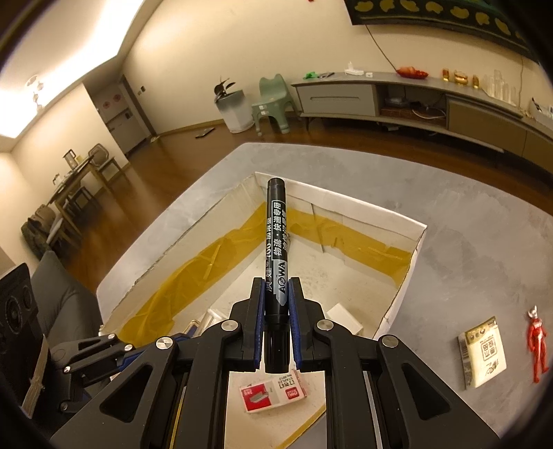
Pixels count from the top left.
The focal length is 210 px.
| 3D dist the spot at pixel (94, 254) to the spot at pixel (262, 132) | 2.19 meters. |
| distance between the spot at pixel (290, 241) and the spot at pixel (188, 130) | 3.93 meters. |
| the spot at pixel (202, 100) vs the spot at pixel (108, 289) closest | The spot at pixel (108, 289). |
